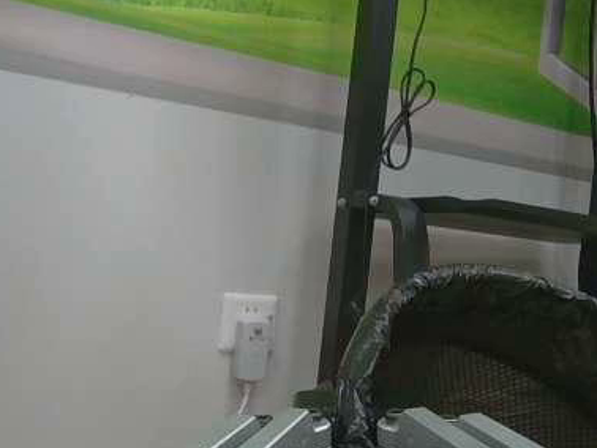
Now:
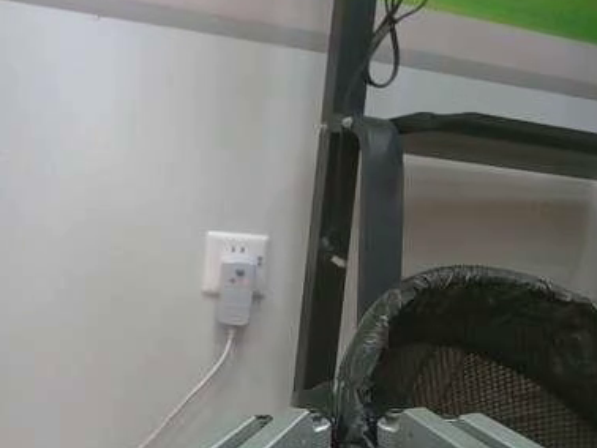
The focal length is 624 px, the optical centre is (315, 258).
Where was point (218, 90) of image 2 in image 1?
[236, 163]
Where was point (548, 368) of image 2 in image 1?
moved
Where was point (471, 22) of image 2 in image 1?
[445, 106]
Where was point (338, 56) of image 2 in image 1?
[357, 139]
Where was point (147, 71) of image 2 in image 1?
[173, 146]
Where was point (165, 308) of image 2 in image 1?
[184, 366]
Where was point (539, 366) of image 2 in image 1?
moved
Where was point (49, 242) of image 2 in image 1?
[78, 306]
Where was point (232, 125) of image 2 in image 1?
[248, 195]
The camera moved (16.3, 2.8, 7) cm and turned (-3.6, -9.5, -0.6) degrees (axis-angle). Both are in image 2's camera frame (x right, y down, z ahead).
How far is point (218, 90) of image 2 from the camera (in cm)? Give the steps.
Same point in image 1: (236, 163)
Lens distortion: small
Without the rotation = (236, 163) rotated by (3.6, 9.5, 0.6) degrees = (341, 123)
Shift in x = 341 - 218 = 123 px
Pixels from centre = 341 - 315 = 26 px
Depth = (focal length * move right - pixels from centre * move ahead) / shift = (624 * 16.3 - 26 * 7) / 123 = (10171.2 - 182) / 123 = 9989.2 / 123 = 81.2 cm
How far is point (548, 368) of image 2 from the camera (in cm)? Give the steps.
Same point in image 1: it moved, so can't triangulate
Estimated depth ~ 29.0 cm
